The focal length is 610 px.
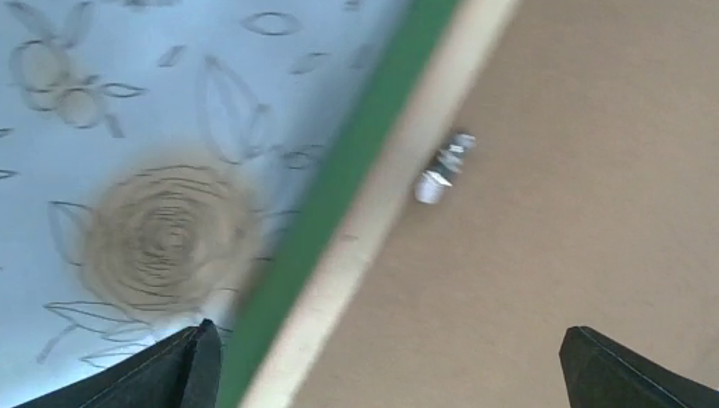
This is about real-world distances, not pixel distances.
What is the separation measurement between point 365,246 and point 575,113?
0.09 m

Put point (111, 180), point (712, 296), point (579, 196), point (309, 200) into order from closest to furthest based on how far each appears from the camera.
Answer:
1. point (111, 180)
2. point (309, 200)
3. point (579, 196)
4. point (712, 296)

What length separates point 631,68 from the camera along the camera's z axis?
0.21 m

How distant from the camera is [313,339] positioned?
170 mm

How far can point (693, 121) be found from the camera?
0.24 meters

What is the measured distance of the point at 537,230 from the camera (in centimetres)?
21.1

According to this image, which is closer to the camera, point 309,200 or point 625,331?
point 309,200

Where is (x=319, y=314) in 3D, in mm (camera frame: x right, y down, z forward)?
(-11, 31, 168)

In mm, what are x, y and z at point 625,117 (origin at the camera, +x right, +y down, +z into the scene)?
(97, -31, 217)

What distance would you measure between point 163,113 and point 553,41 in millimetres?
116

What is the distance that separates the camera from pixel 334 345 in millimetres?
178

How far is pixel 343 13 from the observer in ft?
0.51

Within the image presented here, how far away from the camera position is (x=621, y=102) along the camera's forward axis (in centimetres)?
21.2

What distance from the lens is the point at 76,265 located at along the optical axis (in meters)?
0.14

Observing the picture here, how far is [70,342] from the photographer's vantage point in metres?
0.14

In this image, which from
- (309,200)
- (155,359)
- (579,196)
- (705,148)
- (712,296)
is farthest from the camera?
(712,296)

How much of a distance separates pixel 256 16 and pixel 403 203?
2.50 inches

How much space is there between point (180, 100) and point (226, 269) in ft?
0.15

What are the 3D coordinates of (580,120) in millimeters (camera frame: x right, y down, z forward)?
(75, -28, 204)

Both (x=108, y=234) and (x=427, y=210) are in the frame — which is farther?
(x=427, y=210)

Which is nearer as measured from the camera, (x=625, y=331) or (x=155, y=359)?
(x=155, y=359)

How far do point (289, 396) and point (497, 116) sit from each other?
4.06 inches

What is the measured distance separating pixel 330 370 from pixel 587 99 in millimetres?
123
